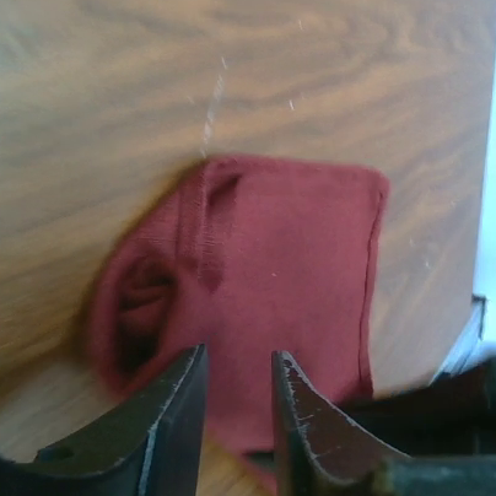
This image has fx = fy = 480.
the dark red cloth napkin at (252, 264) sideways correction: Right: 0.1 in.
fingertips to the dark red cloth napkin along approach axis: 3.1 in.
